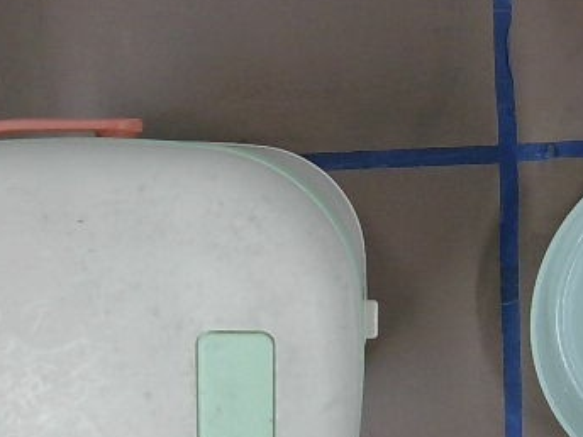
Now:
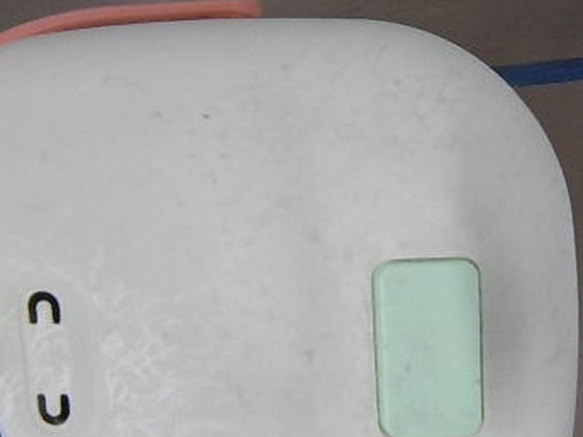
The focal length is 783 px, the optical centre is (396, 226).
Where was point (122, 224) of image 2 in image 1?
[16, 295]
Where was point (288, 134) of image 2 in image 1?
[140, 238]
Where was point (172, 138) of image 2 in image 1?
[55, 235]
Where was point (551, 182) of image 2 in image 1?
[334, 278]
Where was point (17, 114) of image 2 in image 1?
out of view
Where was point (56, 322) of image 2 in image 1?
out of view
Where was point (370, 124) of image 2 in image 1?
[199, 234]
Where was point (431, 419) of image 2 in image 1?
out of view
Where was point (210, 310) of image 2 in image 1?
[77, 361]
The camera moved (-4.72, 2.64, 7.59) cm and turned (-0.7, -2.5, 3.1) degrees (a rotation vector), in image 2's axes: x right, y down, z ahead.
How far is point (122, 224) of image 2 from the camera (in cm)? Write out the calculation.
In image 1: (16, 295)
Lens distortion: small
Without the rotation = (16, 295) rotated by (0.7, 2.5, -3.1) degrees = (62, 303)
Parallax in y = 303 - 224 = 79 px
Pixels from centre = 303 - 226 = 77 px
Depth = (focal length * move down - pixels from centre * move ahead) / parallax = (783 * 2.64 - 77 * 7.59) / 79 = (2067.12 - 584.43) / 79 = 1482.69 / 79 = 18.8 cm
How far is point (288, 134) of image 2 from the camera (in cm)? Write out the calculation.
In image 1: (140, 238)
Lens distortion: small
Without the rotation = (140, 238) rotated by (0.7, 2.5, -3.1) degrees = (178, 241)
Parallax in x = 178 - 288 = -110 px
Pixels from centre = 178 - 396 = -218 px
Depth = (focal length * move right - pixels from centre * move ahead) / parallax = (783 * (-4.72) - (-218) * 7.59) / (-110) = (-3695.76 - (-1654.62)) / (-110) = -2041.14 / (-110) = 18.6 cm
